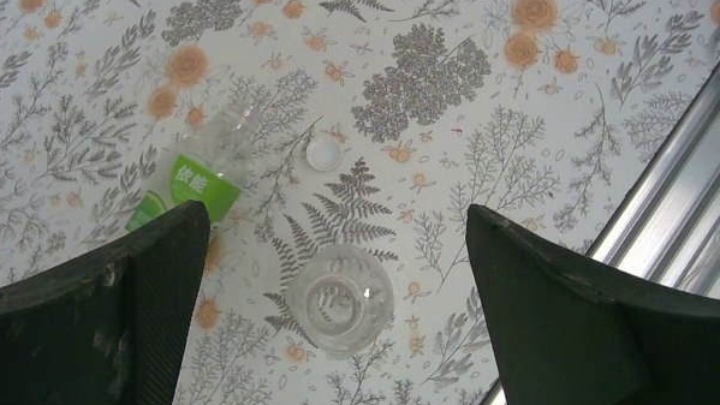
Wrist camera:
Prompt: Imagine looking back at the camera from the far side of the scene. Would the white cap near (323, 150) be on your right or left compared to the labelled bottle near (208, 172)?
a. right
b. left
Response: b.

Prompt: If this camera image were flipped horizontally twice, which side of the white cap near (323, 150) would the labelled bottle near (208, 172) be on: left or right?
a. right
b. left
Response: b.

